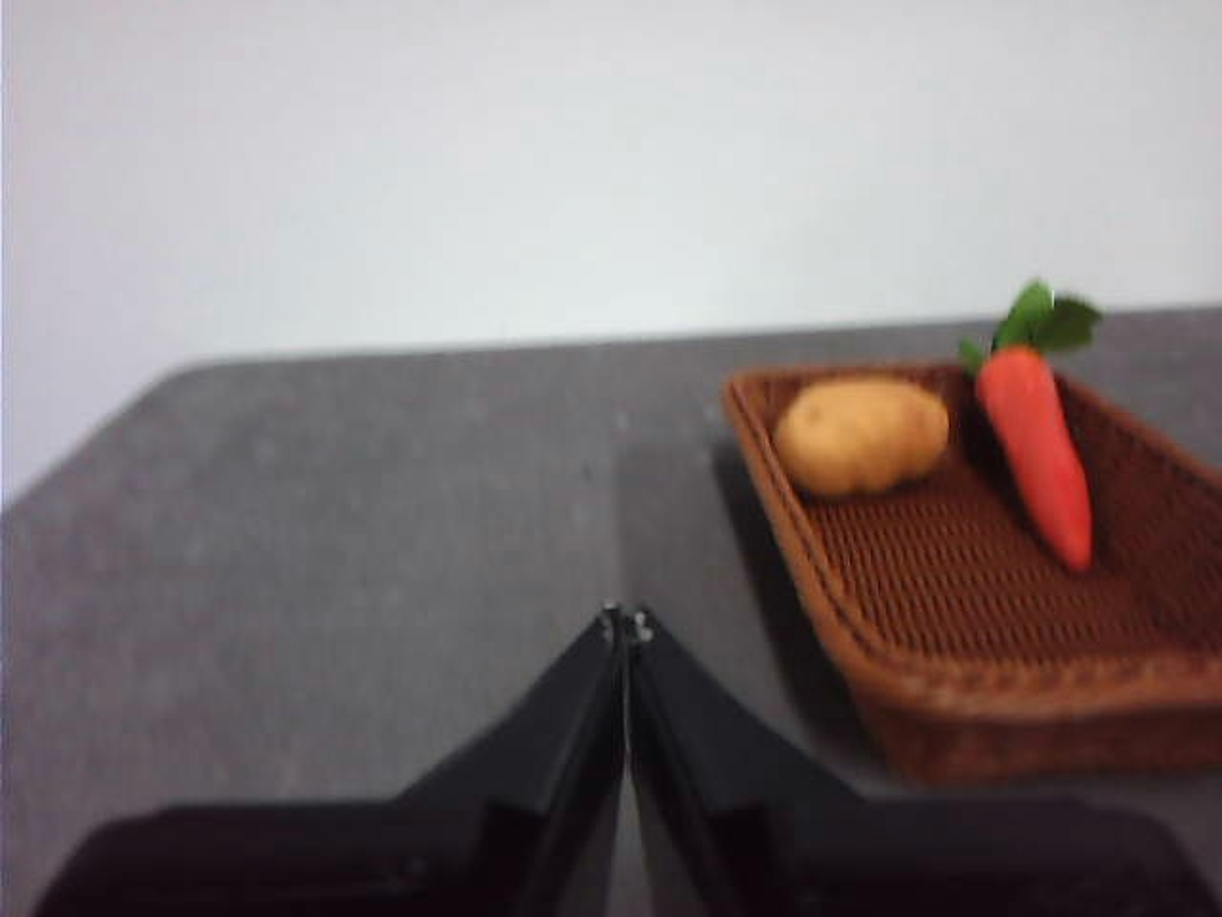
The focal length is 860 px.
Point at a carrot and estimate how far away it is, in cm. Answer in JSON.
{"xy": [1016, 383], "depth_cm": 46.2}
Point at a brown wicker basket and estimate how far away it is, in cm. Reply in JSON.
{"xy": [944, 644], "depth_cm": 35.3}
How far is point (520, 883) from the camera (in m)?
0.065
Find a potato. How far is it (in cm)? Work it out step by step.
Pixel: (854, 434)
Edges: (861, 377), (861, 491)
Size in pixels = 491 − 377 = 114 px
Actual size ≈ 6.3 cm
Depth = focal length × actual size ÷ size in pixels = 860 × 6.3 ÷ 114 = 47.5 cm
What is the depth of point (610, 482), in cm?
51.1
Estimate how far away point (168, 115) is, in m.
0.664
